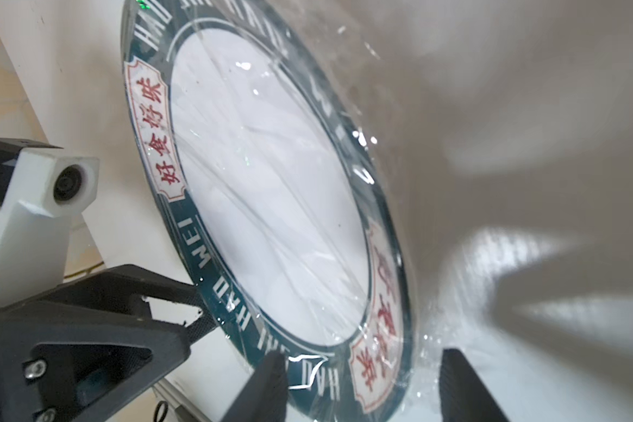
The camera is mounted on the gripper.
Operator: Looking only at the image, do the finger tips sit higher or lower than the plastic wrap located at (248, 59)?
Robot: Lower
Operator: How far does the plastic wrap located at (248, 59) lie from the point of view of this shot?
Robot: 11.9 centimetres
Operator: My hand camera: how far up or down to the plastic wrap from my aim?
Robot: Up by 6.4 centimetres
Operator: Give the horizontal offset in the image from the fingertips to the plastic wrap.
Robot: Left by 3.6 centimetres
